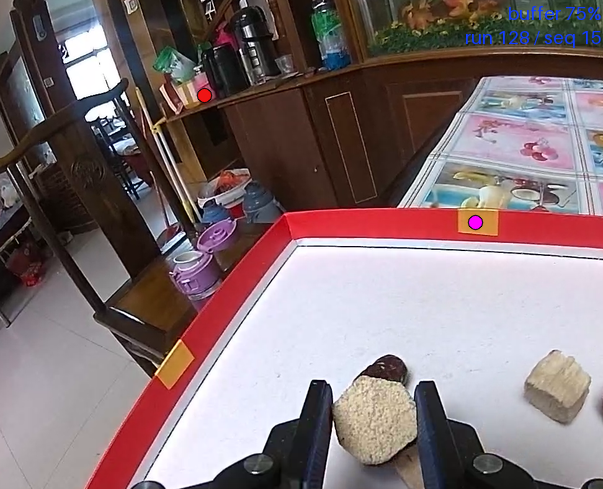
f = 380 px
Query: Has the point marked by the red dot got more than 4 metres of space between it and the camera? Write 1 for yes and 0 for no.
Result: 0
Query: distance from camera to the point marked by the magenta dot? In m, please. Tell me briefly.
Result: 0.21 metres or so.
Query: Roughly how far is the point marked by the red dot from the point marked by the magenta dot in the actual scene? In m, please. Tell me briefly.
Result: Somewhere around 1.68 metres.
